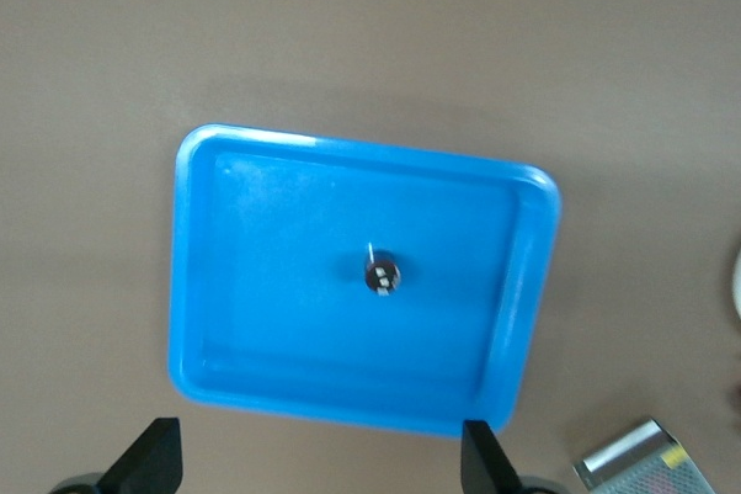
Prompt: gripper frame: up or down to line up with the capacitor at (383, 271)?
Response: up

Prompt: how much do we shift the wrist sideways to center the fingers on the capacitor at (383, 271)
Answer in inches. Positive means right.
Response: 1.5

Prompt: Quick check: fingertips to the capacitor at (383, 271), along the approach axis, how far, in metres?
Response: 0.250

